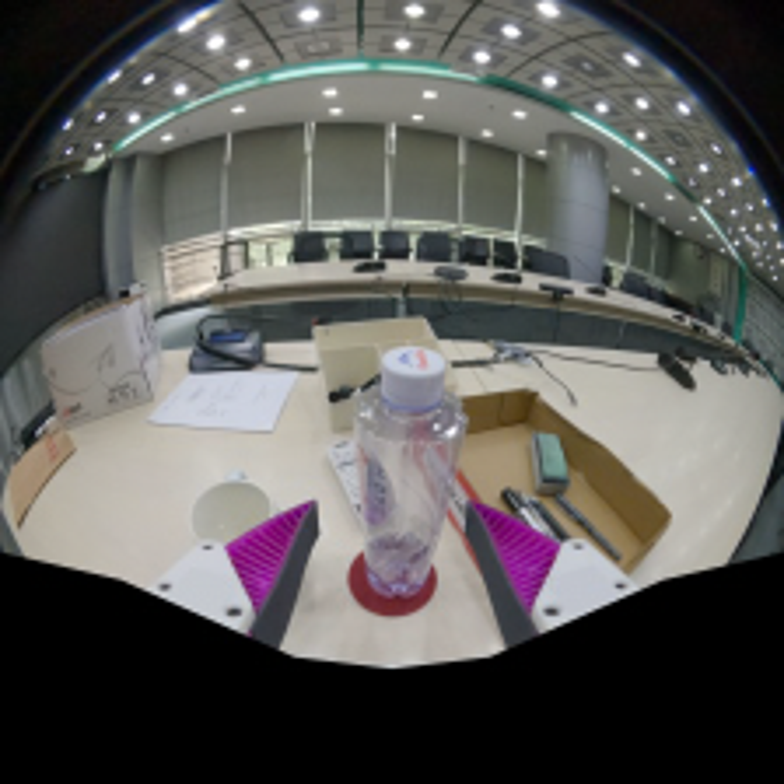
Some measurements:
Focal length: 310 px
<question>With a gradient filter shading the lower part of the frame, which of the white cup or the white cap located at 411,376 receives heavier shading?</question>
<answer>The white cup.</answer>
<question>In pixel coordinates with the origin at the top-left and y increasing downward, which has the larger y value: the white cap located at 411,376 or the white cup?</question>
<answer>The white cup.</answer>
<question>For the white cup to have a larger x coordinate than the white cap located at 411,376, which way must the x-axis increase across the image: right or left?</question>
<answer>Left.</answer>
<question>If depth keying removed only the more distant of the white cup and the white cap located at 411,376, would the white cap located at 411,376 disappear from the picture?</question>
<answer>No.</answer>
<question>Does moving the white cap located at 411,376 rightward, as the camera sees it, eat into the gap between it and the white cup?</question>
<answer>No.</answer>
